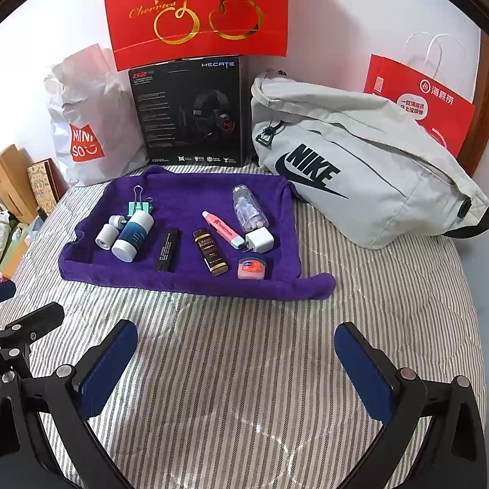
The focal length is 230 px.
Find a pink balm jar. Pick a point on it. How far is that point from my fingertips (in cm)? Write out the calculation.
Where the fingertips would meet: pixel (238, 319), depth ≈ 12.9 cm
Pink balm jar: pixel (253, 265), depth ≈ 28.0 cm
Forward = object depth − fingertip depth = 28.0 − 12.9 = 15.1 cm
Right of the fingertips ≈ 1.9 cm
Down from the fingertips ≈ -2.4 cm
Total distance = √(forward² + right² + down²) = √(15.1² + 1.9² + (-2.4)²) = 15.4 cm
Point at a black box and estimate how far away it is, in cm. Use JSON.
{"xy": [193, 107], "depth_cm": 35.4}
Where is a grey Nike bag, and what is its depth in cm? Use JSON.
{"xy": [354, 153], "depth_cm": 26.0}
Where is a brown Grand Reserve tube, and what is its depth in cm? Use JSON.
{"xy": [205, 242], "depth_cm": 31.7}
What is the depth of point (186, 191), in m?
0.394
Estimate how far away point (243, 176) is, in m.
0.371
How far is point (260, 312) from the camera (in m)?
0.269
